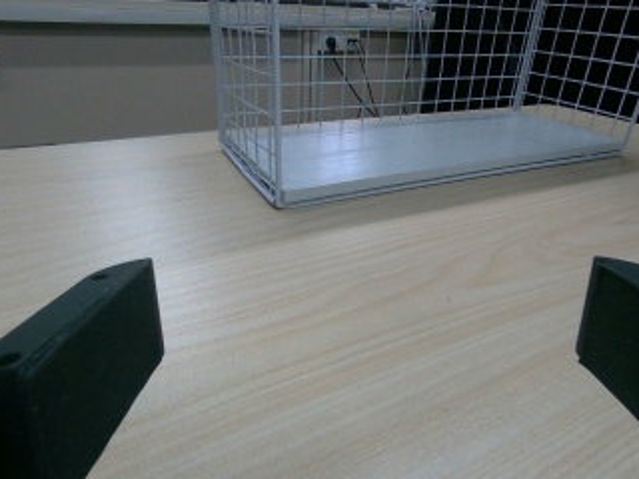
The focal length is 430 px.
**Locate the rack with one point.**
(x=430, y=150)

